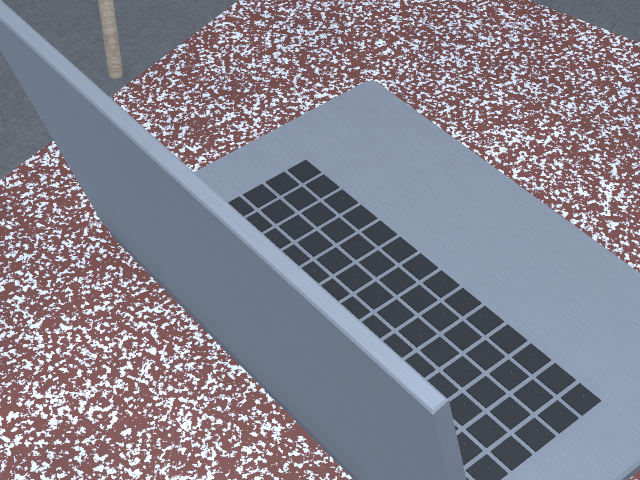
Prompt: Give me the range from the camera to point (16, 94). Tell me briefly.
Response: Somewhere near 2322 mm.

Prompt: Give me the range from the camera to the laptop at (393, 261). Tell me briefly.
Response: Somewhere near 754 mm.

Prompt: Give me the range from the camera to point (394, 205). Tell me briefly.
Response: Somewhere near 789 mm.

